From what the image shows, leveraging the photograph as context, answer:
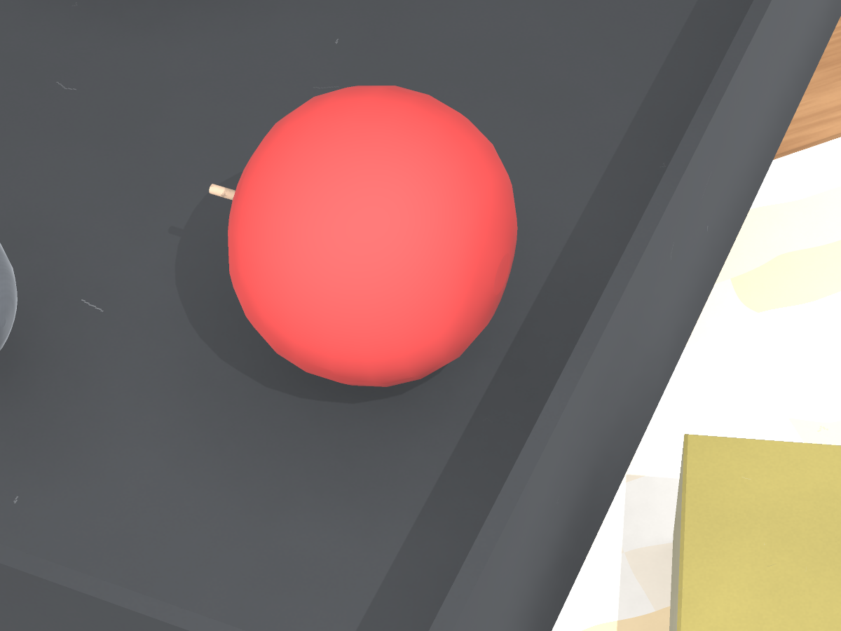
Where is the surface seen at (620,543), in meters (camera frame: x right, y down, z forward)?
(0.047, 0.053, 0.524)

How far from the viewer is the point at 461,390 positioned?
55.1 cm

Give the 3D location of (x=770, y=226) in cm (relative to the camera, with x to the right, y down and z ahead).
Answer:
(9.3, -2.4, 59.6)

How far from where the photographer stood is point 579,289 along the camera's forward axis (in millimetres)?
574

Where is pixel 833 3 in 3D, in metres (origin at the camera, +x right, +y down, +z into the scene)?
(0.117, -0.088, 0.633)

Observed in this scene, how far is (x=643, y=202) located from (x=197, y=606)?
0.558 ft

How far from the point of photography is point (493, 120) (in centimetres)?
61.9

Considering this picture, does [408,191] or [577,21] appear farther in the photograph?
[577,21]

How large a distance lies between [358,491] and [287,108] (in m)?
0.14

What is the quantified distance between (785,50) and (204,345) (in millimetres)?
168

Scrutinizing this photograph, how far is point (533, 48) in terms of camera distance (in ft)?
2.10

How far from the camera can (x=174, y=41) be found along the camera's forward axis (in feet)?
2.11

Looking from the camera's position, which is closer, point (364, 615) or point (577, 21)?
point (364, 615)

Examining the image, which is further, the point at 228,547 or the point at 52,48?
the point at 52,48

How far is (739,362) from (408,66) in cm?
13.8

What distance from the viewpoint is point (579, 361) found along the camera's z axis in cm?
46.0

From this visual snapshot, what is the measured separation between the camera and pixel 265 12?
0.65 m

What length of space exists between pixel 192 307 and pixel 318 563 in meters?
0.09

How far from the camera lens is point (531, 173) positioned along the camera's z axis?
0.60 m

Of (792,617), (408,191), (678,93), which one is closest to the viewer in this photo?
(792,617)

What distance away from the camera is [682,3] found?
65.3 centimetres

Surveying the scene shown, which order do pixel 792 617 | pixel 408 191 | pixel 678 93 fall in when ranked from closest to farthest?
pixel 792 617
pixel 408 191
pixel 678 93
